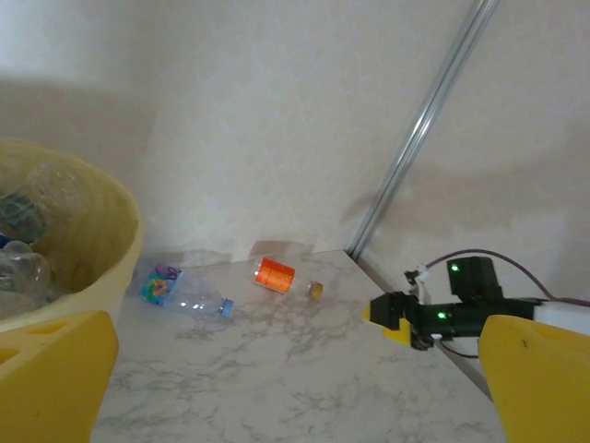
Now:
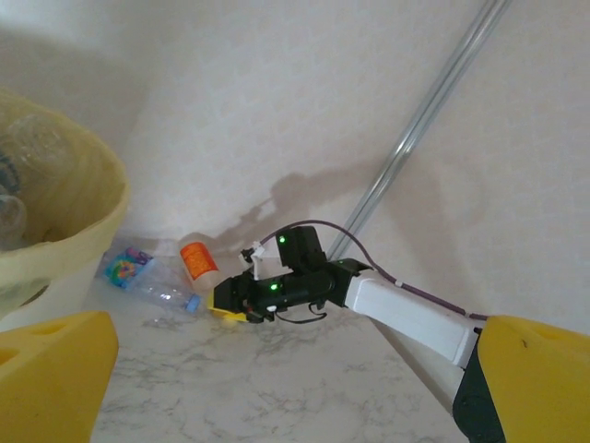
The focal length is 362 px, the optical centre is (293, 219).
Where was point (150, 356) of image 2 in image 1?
[186, 367]
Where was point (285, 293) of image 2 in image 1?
moved
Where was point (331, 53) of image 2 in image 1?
[331, 49]
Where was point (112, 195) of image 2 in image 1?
[127, 231]
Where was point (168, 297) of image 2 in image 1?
[201, 307]
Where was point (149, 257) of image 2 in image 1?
[178, 271]
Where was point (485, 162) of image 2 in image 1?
[504, 138]
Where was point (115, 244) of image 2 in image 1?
[143, 263]
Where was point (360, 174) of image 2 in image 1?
[376, 163]
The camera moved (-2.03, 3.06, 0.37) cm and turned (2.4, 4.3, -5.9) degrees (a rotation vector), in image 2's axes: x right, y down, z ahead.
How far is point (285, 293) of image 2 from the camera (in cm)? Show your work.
Match in image 1: it moved, so can't triangulate
Depth by eye ≈ 58.7 cm
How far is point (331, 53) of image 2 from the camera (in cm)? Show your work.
Match in image 1: (331, 49)
Lens distortion: small
Without the rotation = (331, 49) rotated by (-2.4, -4.3, 5.9) degrees = (319, 71)
Disparity in y = 71 - 53 = 18 px
Pixels from centre = 71 - 219 = -148 px
Depth = (focal length × move down - pixels from centre × move ahead) / disparity = (362 × 3.06 - (-148) × 0.37) / 18 = (1107.72 - (-54.76)) / 18 = 1162.48 / 18 = 64.6 cm
